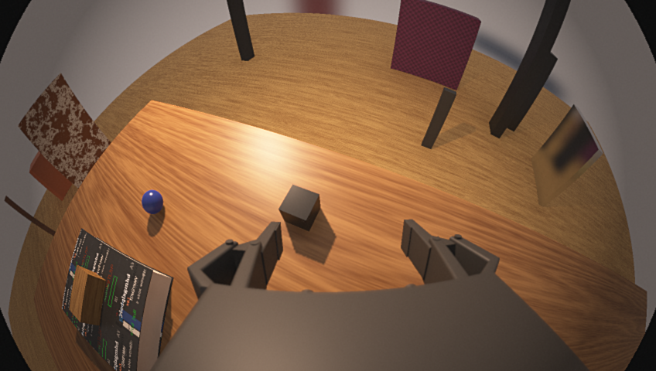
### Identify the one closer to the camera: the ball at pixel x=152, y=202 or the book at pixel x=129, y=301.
The book.

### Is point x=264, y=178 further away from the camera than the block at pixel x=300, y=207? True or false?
True.

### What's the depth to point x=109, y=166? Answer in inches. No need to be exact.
Roughly 10 in.

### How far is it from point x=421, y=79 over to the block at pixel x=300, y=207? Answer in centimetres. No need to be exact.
Roughly 245 cm.

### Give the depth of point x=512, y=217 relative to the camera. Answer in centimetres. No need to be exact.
Roughly 117 cm.

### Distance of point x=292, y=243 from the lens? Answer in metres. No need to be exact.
Roughly 0.20 m.

